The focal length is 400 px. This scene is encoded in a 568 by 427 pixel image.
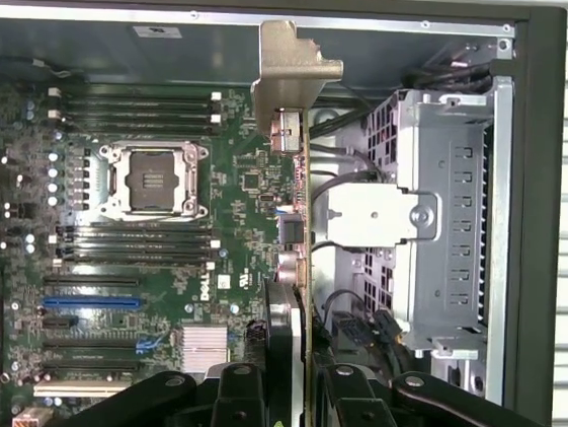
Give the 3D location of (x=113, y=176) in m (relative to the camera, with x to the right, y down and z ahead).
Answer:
(-0.160, -0.034, 0.369)

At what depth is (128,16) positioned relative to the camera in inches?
9.02

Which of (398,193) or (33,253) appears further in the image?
(33,253)

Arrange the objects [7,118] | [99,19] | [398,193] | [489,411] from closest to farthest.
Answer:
[489,411] < [99,19] < [398,193] < [7,118]

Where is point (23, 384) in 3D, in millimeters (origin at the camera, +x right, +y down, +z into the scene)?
(-249, 164, 365)

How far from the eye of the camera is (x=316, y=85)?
13.1cm

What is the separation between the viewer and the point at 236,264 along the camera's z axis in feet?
1.248

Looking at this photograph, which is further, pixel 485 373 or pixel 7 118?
pixel 7 118

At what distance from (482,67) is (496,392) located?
209 millimetres

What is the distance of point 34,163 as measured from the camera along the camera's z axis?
367 millimetres

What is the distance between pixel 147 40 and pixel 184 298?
22.6 centimetres

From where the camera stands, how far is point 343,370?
0.108 m

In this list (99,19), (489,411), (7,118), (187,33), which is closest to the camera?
(489,411)

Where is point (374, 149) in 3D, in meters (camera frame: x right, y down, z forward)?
(0.084, -0.059, 0.376)

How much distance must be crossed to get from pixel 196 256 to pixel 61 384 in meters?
0.175

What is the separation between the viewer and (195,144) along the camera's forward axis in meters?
0.375

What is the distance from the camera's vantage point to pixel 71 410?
0.369m

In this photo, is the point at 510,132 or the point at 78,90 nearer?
the point at 510,132

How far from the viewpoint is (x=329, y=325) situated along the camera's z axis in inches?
14.87

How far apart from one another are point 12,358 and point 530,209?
450 mm

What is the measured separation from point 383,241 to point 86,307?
0.279 meters

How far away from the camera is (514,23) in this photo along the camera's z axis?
0.249 m

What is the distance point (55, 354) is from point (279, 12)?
35.9 centimetres
